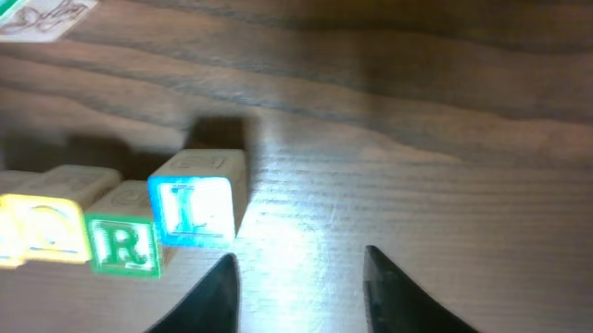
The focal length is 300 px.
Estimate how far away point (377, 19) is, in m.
0.113
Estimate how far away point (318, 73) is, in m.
0.121
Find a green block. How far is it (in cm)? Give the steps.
Position in the image: (122, 235)
Edge pixels: (89, 243), (158, 247)
Span in the image = √((158 - 89)² + (247 - 243)²) = 69 px
True span ≈ 2.9 cm
Depth = focal length · true span / span in the image = 300 · 2.9 / 69 = 12.6 cm
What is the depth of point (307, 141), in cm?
13.2
